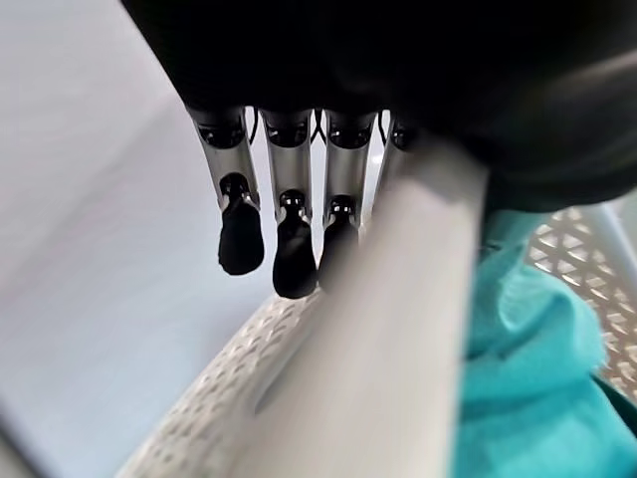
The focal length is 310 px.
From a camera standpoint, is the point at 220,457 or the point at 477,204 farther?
the point at 220,457

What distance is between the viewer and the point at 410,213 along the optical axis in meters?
0.068

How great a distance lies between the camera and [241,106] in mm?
67

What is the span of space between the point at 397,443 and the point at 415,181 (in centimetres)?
6.3

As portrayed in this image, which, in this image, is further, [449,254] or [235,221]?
[235,221]

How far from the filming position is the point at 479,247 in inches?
3.28

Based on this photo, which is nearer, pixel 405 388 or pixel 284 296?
pixel 405 388

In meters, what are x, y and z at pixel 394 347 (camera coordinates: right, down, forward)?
(0.016, 0.021, 0.072)

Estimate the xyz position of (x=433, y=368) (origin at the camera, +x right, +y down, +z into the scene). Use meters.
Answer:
(0.030, 0.032, 0.088)

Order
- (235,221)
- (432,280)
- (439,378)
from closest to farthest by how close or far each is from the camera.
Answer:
(432,280)
(439,378)
(235,221)

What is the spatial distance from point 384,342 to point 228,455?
0.295 feet

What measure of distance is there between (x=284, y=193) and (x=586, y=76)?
0.372 feet

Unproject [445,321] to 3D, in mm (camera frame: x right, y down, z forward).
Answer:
(25, 14, 66)

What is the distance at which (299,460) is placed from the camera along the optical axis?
0.246ft

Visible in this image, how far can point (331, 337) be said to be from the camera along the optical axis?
9.0 cm

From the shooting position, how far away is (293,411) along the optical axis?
83 millimetres

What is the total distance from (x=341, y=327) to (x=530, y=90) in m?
0.068

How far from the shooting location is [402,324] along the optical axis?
65mm

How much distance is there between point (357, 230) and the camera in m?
0.131

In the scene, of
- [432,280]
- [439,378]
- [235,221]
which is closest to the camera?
[432,280]

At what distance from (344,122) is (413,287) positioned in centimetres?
7.9

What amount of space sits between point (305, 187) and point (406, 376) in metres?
0.097

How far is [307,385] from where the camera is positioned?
0.085 meters
